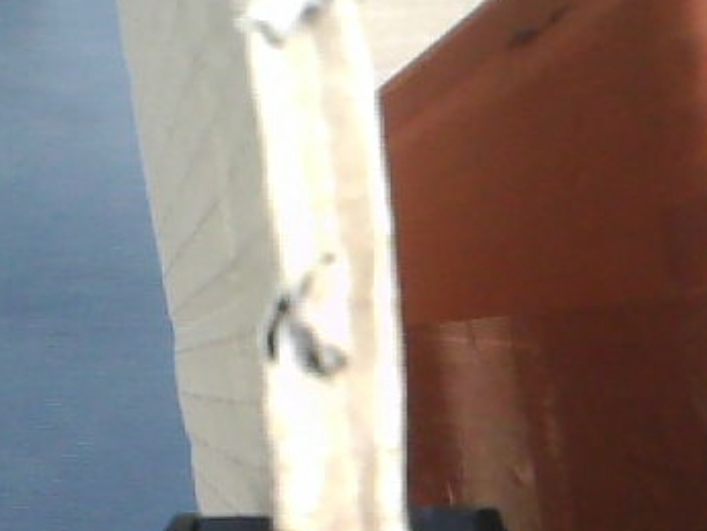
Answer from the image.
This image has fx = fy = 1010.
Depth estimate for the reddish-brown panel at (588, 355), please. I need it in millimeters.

roughly 147 millimeters

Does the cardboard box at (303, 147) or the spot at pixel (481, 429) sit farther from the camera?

the spot at pixel (481, 429)

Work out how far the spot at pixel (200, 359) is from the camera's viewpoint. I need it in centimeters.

roughly 16 centimeters

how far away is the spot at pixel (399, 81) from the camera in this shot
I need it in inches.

roughly 8 inches

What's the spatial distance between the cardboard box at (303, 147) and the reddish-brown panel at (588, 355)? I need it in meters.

roughly 0.08 meters

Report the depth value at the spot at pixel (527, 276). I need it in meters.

roughly 0.16 meters

